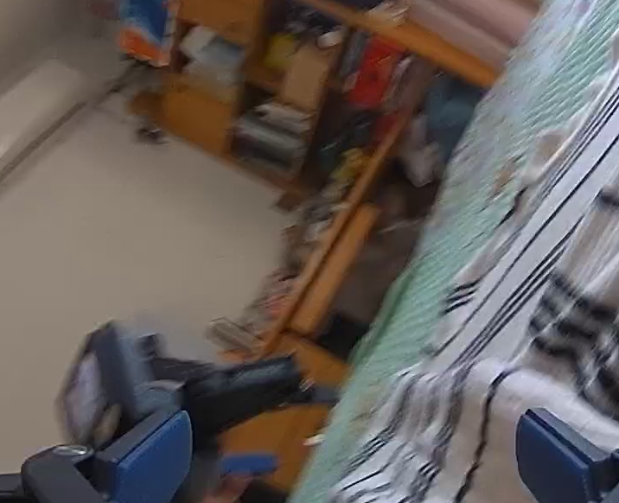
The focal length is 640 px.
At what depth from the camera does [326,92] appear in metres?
2.531

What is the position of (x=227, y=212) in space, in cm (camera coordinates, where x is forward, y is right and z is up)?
(283.4, -35.9, 17.3)

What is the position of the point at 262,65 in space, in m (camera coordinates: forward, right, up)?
(2.647, -0.204, 0.782)

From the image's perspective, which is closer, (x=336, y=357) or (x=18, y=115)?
(x=336, y=357)

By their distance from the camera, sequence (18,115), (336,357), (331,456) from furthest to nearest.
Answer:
1. (18,115)
2. (336,357)
3. (331,456)

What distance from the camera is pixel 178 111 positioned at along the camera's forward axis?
2.916 metres

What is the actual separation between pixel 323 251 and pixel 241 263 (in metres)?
0.691

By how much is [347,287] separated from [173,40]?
4.242 feet

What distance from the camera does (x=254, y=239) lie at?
2782 mm

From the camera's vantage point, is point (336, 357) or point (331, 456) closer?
point (331, 456)

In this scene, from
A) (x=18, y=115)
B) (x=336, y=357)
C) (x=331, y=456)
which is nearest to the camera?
(x=331, y=456)

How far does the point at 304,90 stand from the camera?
2550 mm

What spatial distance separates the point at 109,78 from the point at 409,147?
157.9 centimetres

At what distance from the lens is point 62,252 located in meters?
2.465

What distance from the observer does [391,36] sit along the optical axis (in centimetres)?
223.1

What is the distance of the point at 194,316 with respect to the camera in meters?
2.453

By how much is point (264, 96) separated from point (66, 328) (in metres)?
1.280

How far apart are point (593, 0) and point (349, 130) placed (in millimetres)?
1865

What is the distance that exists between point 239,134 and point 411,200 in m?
0.829

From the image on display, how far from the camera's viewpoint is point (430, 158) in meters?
2.440

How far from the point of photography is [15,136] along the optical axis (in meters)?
2.562

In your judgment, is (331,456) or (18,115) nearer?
(331,456)

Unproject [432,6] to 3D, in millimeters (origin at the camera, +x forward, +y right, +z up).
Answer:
(2299, 455, 931)
